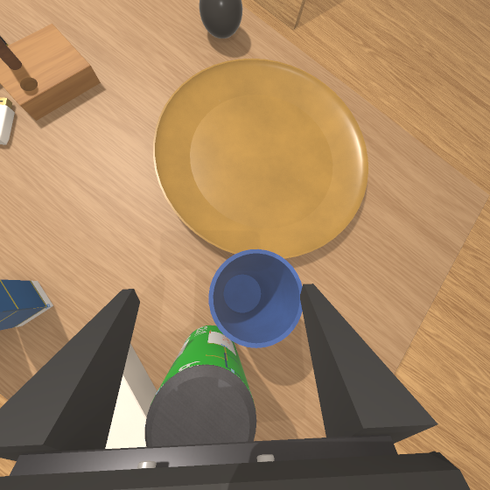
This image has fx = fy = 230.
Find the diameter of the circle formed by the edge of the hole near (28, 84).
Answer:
0.7in.
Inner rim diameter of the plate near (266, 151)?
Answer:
9.7in.
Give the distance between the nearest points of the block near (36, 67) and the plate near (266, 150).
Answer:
3.5in.
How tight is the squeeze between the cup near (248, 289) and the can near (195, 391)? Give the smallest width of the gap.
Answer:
0.3in.
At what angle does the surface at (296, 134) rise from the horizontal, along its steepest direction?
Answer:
0°.
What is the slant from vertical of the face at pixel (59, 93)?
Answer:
0°.
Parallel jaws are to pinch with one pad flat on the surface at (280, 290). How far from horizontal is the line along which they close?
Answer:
6°.
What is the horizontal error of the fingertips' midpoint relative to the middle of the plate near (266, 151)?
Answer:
6.5in.
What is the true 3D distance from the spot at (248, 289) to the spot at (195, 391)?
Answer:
5.7in.
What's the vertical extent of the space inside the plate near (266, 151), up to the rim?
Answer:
0.6in.
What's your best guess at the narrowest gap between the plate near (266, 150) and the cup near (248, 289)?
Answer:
0.5in.
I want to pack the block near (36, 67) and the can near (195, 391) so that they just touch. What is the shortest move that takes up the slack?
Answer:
11.4in.
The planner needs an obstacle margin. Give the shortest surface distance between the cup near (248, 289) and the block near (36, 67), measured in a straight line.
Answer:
10.6in.
